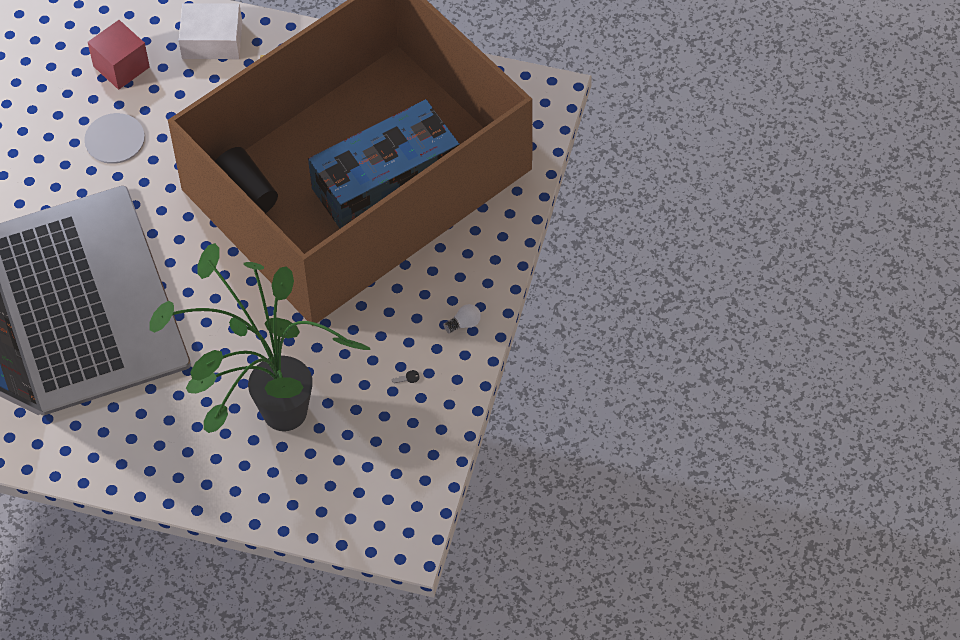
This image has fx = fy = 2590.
The estimated depth of the box at (210, 31) from the camera is 377 centimetres.
distance from the box at (210, 31) to the coaster at (114, 138) is roughly 21 centimetres
Measured in 3D, the distance from the bulb at (463, 318) to the cube at (118, 54) is 66 centimetres.
From the viewpoint of this photo, the cube at (118, 54) is 373 centimetres away.
Straight-line distance, pixel (81, 326) to pixel (256, 145): 38 centimetres.
Between pixel (470, 538) and pixel (63, 333), the distance is 85 centimetres.
